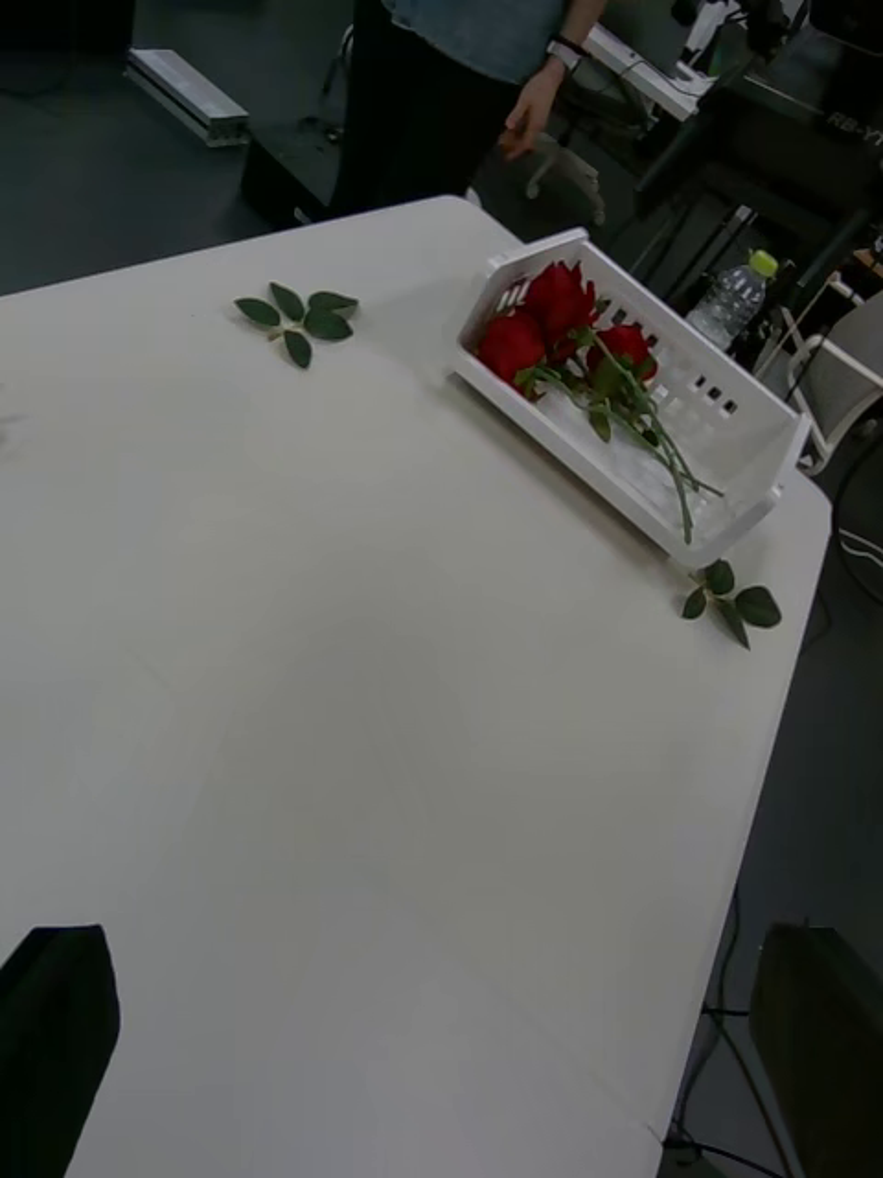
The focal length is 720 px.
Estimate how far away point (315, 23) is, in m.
3.394
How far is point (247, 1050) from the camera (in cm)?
34.9
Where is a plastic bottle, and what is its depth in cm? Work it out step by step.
Position in the image: (729, 299)
Edge pixels: (715, 278), (757, 312)
Size in pixels = sqrt((757 - 715)^2 + (312 - 278)^2) = 54 px
Physical size ≈ 6.9 cm
Depth = focal length * physical size / size in pixels = 720 * 6.9 / 54 = 92.0 cm
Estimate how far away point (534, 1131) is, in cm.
38.4
